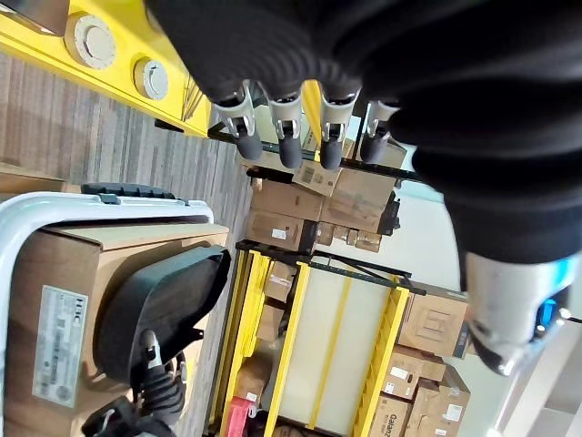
How far away does the spot at [514, 223] sit from the point where this was shot in centimeters?
=> 7.8
How far away does the spot at [371, 57] sit from the point where this was shot in centimeters?
=> 6.6
How far away does the spot at [394, 320] sit from the point where this was shot in centimeters?
=> 197.3
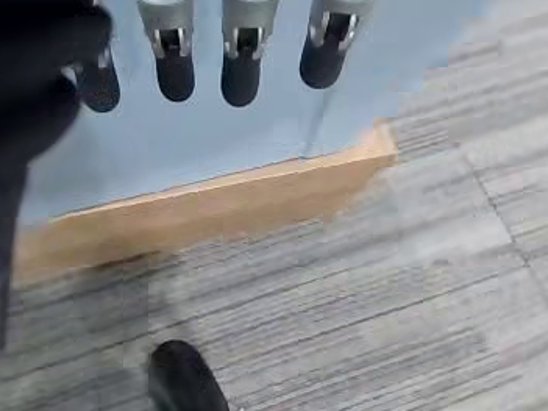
How far away does the spot at [537, 336] sit from the point where this was shot in centimeters?
=> 63.6
How far away does the spot at [278, 310] sit from the point where this was shot in centimeters?
=> 58.5
How far away does the spot at [110, 139] sit from the point where this was shot in centimeters?
=> 30.1
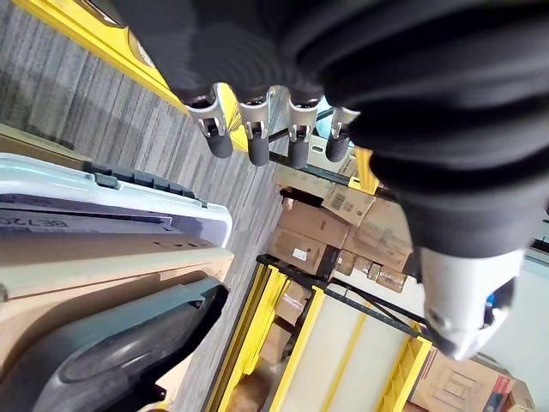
How far away does the spot at [33, 47] sit from the point where this was shot in centimeters?
=> 53.6
How far away does the spot at [481, 210] sit from the point where this was shot in centimeters?
=> 7.1
How far away does the spot at [313, 287] sit from the point where this was shot in centimeters?
=> 183.3
